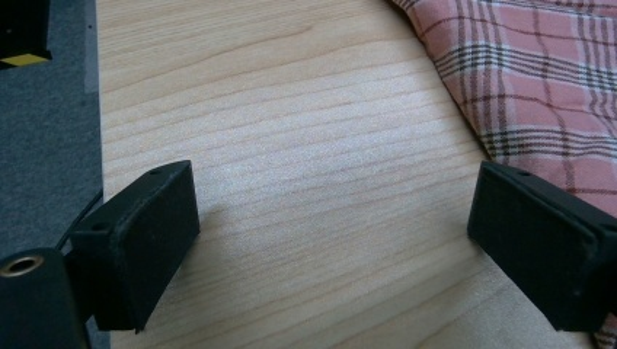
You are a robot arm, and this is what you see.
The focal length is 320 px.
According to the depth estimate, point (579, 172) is 9.1 cm from the camera.
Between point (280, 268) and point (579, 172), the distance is 9.2 cm.
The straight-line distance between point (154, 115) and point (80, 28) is 132.2 cm.
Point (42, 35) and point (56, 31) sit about 4.2 cm from each other.
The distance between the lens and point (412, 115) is 11.8 cm.
